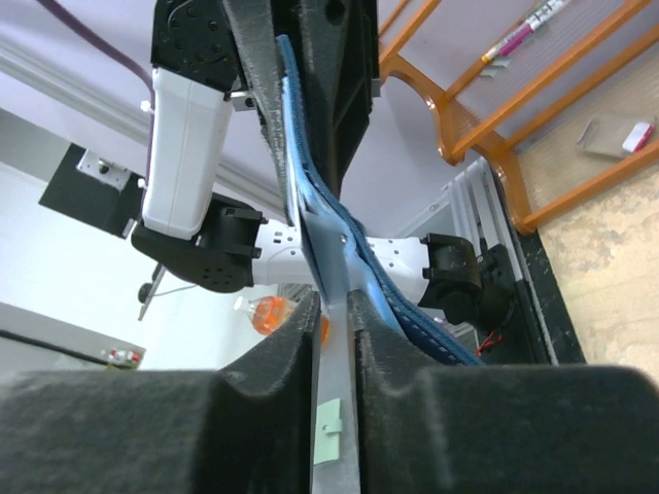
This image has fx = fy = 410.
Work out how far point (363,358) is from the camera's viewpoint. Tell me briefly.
Point (363,358) lies at roughly 3.3 inches from the camera.
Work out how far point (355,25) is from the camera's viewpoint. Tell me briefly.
Point (355,25) lies at roughly 6.9 inches from the camera.
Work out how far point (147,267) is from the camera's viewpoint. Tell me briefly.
Point (147,267) lies at roughly 110.1 inches from the camera.
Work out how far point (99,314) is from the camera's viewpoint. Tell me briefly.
Point (99,314) lies at roughly 98.2 inches from the camera.
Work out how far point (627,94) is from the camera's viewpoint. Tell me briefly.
Point (627,94) lies at roughly 19.8 inches from the camera.
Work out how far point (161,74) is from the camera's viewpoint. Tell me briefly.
Point (161,74) lies at roughly 10.9 inches from the camera.
